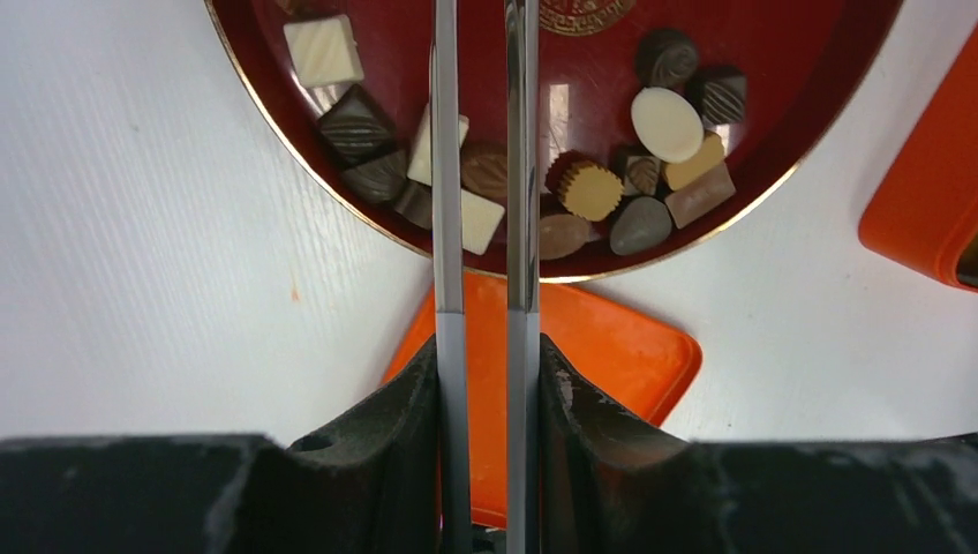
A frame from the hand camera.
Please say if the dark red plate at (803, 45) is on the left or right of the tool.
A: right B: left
A: right

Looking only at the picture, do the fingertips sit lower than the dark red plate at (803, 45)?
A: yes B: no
A: yes

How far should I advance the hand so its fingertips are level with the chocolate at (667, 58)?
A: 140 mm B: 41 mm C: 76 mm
A: 140 mm

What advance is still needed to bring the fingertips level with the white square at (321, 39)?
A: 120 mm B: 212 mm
A: 120 mm

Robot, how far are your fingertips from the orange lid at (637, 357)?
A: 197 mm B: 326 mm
A: 197 mm

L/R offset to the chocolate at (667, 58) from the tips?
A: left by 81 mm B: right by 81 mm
B: right by 81 mm

